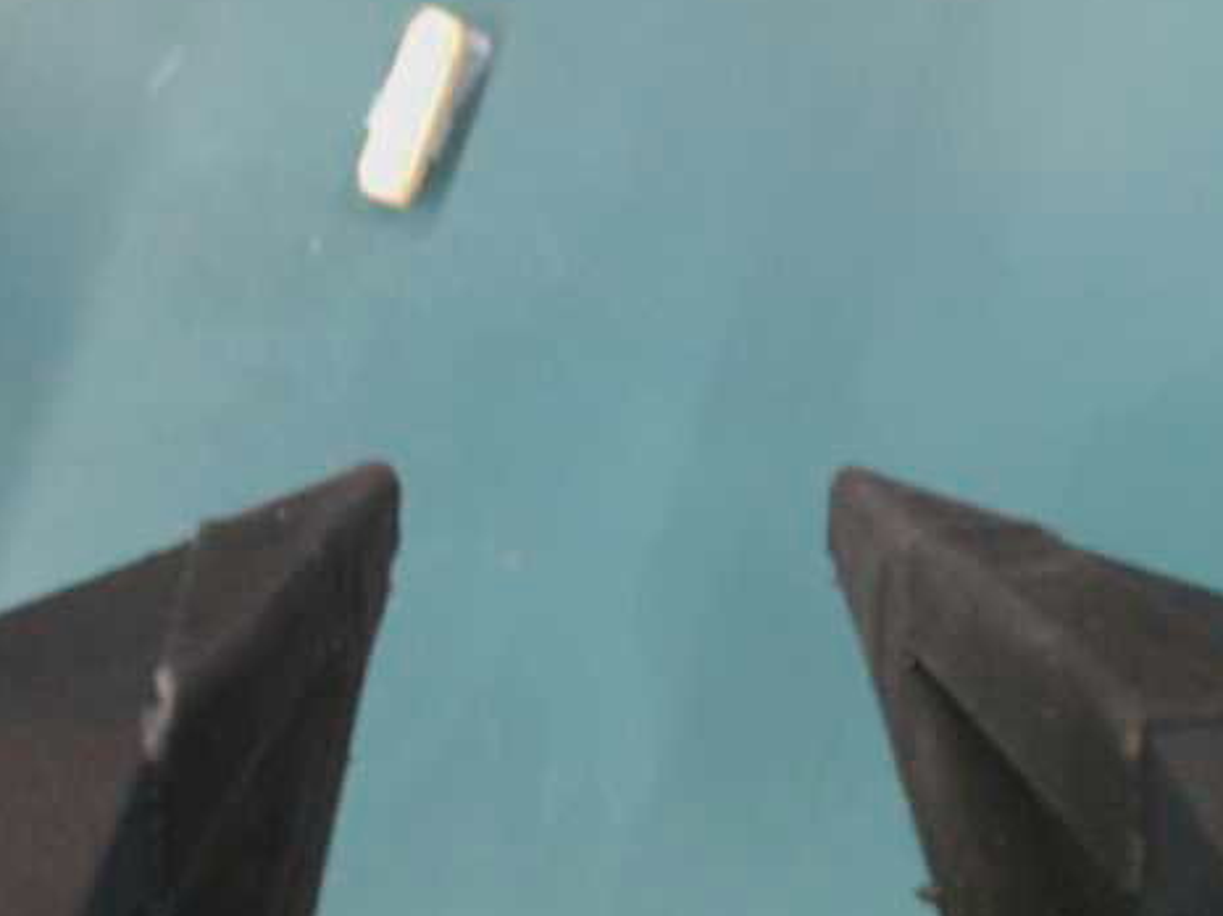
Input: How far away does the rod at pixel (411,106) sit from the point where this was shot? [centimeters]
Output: I'd say 20.7 cm.
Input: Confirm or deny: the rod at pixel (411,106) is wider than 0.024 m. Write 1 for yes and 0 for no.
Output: 0
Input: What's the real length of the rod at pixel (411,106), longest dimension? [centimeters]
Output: Best guess, 2.5 cm.
